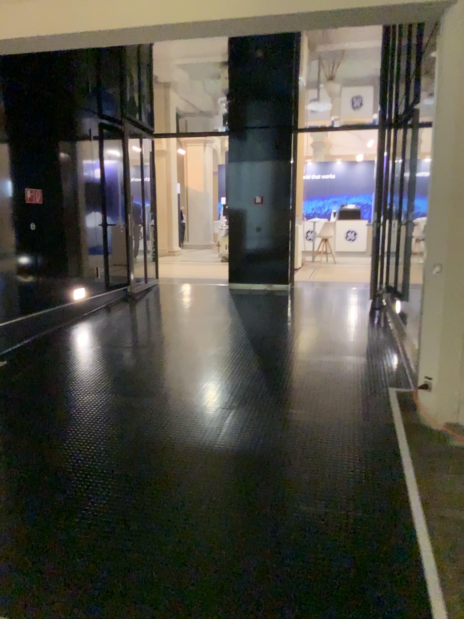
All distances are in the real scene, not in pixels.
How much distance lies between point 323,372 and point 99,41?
3.36 metres

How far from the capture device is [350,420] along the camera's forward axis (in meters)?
3.63

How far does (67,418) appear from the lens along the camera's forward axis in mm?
3701

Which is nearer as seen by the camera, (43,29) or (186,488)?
(186,488)

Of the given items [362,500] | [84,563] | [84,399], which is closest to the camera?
[84,563]

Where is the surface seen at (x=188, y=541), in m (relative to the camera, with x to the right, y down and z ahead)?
(-0.20, 1.11, 2.37)

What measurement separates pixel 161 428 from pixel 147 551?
1257 millimetres

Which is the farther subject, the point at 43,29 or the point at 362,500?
the point at 43,29

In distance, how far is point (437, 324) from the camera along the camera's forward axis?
381 centimetres

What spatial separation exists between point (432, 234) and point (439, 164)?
0.51 m

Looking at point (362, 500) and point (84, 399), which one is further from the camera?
point (84, 399)

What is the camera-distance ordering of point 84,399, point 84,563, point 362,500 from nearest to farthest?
1. point 84,563
2. point 362,500
3. point 84,399

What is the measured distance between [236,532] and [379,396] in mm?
1983

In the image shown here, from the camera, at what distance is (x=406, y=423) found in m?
3.84

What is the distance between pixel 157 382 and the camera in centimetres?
440

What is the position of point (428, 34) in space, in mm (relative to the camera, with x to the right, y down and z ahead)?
(1427, -1949, 3691)

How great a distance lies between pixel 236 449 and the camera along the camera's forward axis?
10.6ft

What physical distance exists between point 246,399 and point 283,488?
1274 mm

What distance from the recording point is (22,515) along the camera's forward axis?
8.41 feet

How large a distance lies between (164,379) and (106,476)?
1539 mm

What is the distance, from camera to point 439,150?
3.69m

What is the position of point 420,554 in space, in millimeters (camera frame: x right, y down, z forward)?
(858, 1136, 2305)

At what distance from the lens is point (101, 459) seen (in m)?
3.10
